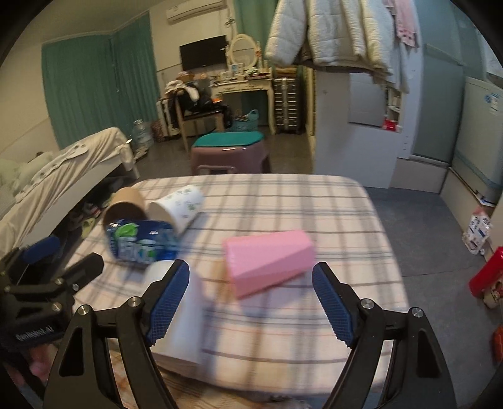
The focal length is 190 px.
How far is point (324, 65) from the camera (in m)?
0.671
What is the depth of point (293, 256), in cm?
19.8
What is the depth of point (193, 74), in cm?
220.2
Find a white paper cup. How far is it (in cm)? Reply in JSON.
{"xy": [179, 208], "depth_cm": 27.6}
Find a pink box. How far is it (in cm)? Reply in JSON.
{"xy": [261, 261], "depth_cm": 18.8}
